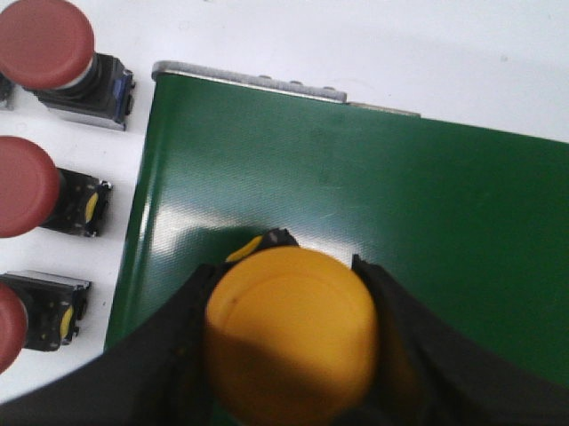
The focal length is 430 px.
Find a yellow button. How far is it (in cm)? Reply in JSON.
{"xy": [291, 317], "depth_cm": 9.4}
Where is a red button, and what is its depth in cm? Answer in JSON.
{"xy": [28, 172], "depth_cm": 16.0}
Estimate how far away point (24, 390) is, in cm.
22.0
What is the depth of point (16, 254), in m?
0.226
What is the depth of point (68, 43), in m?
0.168
